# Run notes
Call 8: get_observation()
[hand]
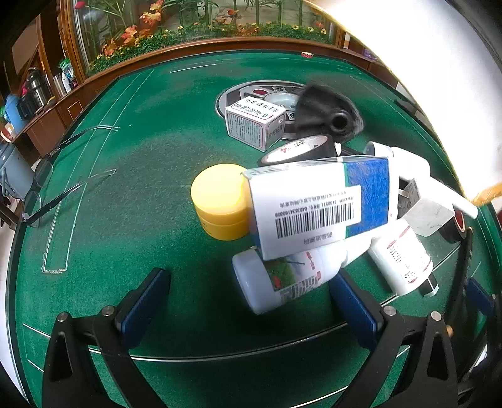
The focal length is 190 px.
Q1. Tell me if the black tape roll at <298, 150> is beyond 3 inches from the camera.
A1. yes

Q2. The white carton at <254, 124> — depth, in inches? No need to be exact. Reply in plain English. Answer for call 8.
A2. The white carton at <254, 124> sits 6 inches from the camera.

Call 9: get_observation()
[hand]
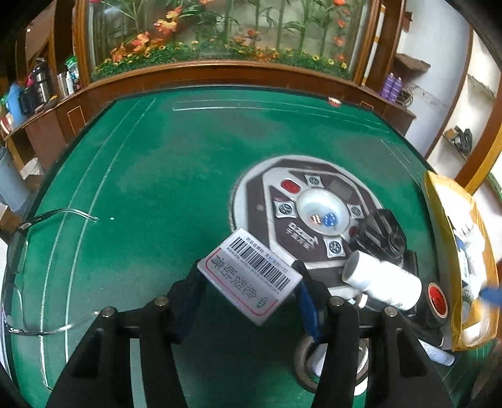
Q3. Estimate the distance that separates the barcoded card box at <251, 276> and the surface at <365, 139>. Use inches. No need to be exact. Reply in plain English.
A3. The barcoded card box at <251, 276> and the surface at <365, 139> sit about 16 inches from each other.

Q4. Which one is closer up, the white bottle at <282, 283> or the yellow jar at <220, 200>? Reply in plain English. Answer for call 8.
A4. Between the white bottle at <282, 283> and the yellow jar at <220, 200>, the one that comes first in depth is the white bottle.

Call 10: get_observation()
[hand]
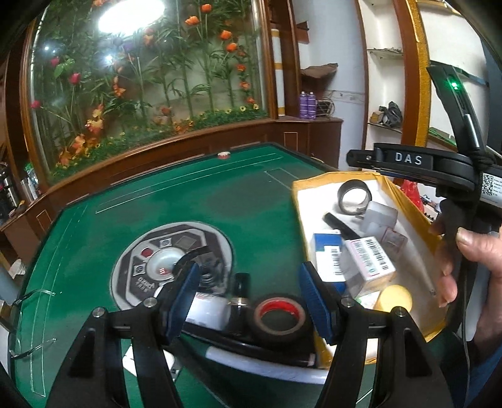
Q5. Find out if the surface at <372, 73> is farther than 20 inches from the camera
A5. yes

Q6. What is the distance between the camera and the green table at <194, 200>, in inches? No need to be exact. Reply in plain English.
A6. The green table at <194, 200> sits 16 inches from the camera.

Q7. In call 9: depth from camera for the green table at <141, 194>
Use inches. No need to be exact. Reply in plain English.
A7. Looking through the camera, the green table at <141, 194> is about 7 inches away.

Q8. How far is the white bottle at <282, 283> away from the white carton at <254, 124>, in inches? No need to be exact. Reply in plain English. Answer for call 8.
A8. The distance separating the white bottle at <282, 283> and the white carton at <254, 124> is roughly 5 inches.

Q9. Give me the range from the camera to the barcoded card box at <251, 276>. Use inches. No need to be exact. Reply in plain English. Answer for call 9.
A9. Measured from the camera, the barcoded card box at <251, 276> is 4 inches away.

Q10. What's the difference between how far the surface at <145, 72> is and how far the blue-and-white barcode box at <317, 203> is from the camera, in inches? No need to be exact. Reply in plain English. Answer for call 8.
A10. The camera's distance to the surface at <145, 72> is greater than its distance to the blue-and-white barcode box at <317, 203> by 13 inches.

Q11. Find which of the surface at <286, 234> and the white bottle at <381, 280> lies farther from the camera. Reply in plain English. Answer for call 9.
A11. When the surface at <286, 234> and the white bottle at <381, 280> are compared by camera distance, the farther is the surface at <286, 234>.

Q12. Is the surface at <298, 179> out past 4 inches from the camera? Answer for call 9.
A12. yes

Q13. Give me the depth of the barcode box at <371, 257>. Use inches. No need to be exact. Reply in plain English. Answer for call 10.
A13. From the lens, the barcode box at <371, 257> is about 6 inches away.

